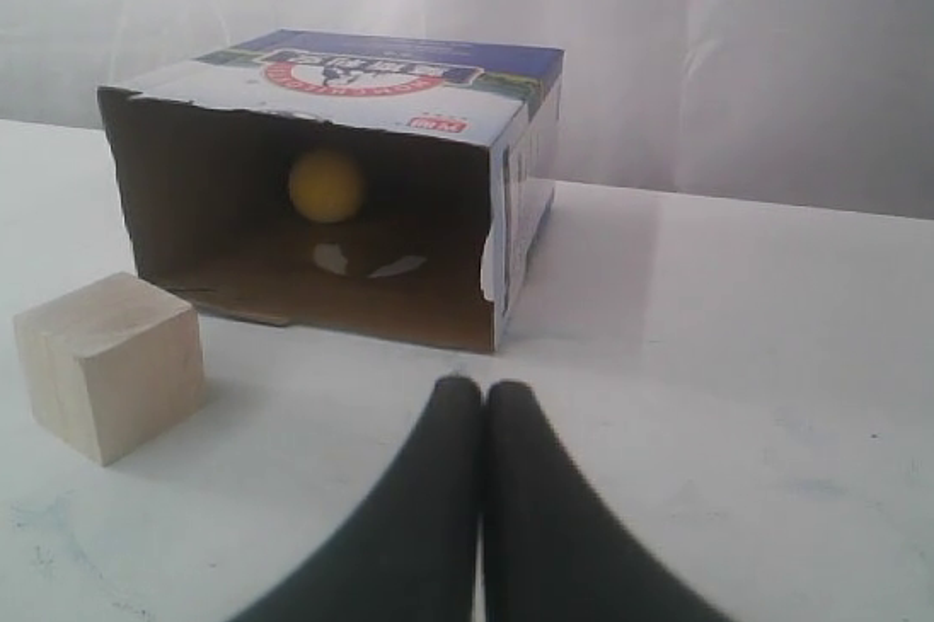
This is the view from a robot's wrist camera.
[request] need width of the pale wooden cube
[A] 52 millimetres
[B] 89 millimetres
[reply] [B]
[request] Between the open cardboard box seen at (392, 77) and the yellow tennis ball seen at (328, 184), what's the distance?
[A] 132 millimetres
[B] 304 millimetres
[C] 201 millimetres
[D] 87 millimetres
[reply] [A]
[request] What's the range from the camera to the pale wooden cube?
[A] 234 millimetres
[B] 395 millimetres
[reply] [B]
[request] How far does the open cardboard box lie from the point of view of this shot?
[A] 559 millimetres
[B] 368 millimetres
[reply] [A]
